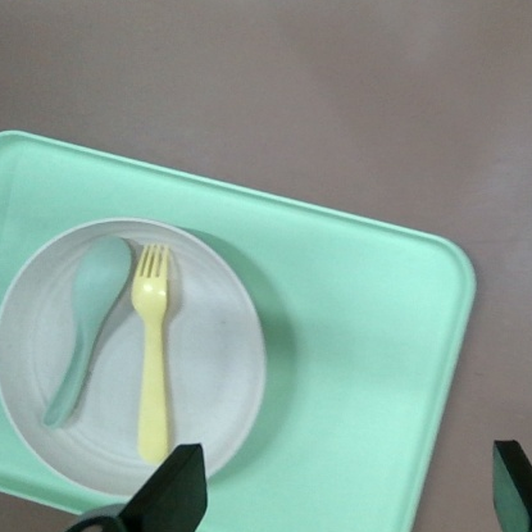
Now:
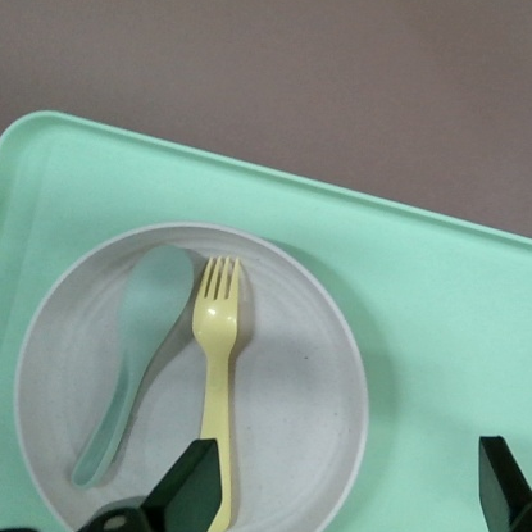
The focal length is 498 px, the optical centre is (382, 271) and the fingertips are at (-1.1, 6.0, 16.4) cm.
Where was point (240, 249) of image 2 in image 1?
[167, 238]
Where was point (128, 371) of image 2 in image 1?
[83, 335]
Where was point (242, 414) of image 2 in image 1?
[175, 368]
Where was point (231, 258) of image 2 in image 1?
[161, 245]
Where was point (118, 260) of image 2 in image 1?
[72, 249]
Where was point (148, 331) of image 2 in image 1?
[97, 304]
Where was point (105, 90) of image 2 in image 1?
[59, 112]
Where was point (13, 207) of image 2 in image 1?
out of view
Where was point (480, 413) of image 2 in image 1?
[360, 363]
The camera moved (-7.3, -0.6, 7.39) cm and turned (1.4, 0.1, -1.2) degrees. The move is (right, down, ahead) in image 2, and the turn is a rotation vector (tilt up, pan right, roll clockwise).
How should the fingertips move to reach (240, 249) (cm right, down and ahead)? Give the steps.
In image 1: (167, 238)
Lens distortion: small
With the camera's turn undone = (167, 238) rotated by (-1.4, -0.1, 1.2) degrees = (167, 246)
Shift in x = 167 − 240 = -73 px
Pixels from centre = 167 − 382 = -215 px
Depth = (focal length × move right − pixels from centre × move ahead) ÷ shift = (498 × (-7.3) − (-215) × 7.39) ÷ (-73) = (-3635.4 − (-1588.85)) ÷ (-73) = -2046.55 ÷ (-73) = 28.0 cm
Right of the camera = (x − centre x) × depth ÷ focal length = (240 − 382) × 28.0 ÷ 498 = -8.0 cm
Down from the camera = (y − centre y) × depth ÷ focal length = (249 − 271) × 28.0 ÷ 498 = -1.2 cm
Offset = (right, down, depth) − fingertips = (-8.0, -1.2, 28.0) − (-1.1, 6.0, 16.4) = (-6.9, -7.2, 11.6) cm
If I closed now, would that point be between the fingertips? no
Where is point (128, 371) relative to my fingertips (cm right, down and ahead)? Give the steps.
In image 1: (83, 335)
Lens distortion: small
With the camera's turn undone = (83, 335) rotated by (-1.4, -0.1, 1.2) degrees = (79, 341)
Shift in x = 79 − 128 = -49 px
Pixels from centre = 79 − 382 = -303 px
Depth = (focal length × move right − pixels from centre × move ahead) ÷ shift = (498 × (-7.3) − (-303) × 7.39) ÷ (-49) = (-3635.4 − (-2239.17)) ÷ (-49) = -1396.23 ÷ (-49) = 28.5 cm
Right of the camera = (x − centre x) × depth ÷ focal length = (128 − 382) × 28.5 ÷ 498 = -14.5 cm
Down from the camera = (y − centre y) × depth ÷ focal length = (371 − 271) × 28.5 ÷ 498 = 5.7 cm
Offset = (right, down, depth) − fingertips = (-14.5, 5.7, 28.5) − (-1.1, 6.0, 16.4) = (-13.4, -0.3, 12.1) cm
If I closed now, would that point be between the fingertips? no
